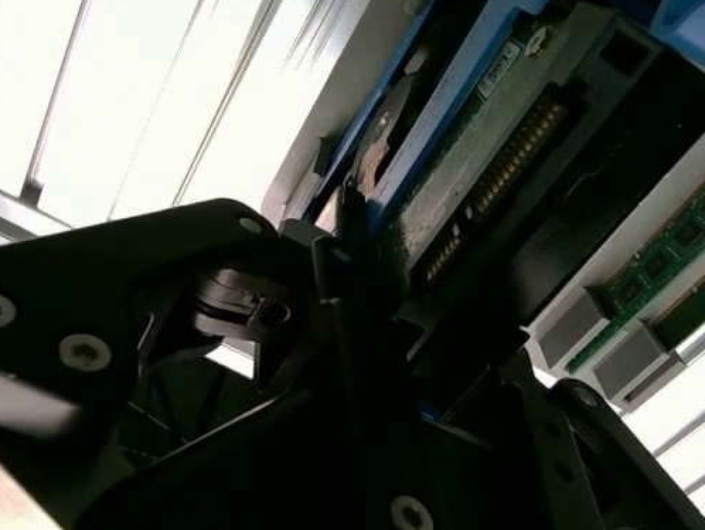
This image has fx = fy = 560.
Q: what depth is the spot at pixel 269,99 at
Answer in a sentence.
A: Its depth is about 235 millimeters.
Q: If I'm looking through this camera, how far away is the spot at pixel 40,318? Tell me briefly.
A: Looks like 70 millimeters.
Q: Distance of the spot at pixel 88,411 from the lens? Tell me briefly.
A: 63 millimeters or so.
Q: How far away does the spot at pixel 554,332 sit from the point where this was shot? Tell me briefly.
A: 269 millimeters from the camera.
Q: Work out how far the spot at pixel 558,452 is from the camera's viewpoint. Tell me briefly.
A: Somewhere near 90 millimeters.
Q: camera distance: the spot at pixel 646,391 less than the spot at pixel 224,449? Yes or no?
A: no
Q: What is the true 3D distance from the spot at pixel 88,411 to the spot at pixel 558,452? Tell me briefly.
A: ~71 millimeters
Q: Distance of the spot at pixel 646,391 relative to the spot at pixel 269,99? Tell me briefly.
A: Just about 218 millimeters.
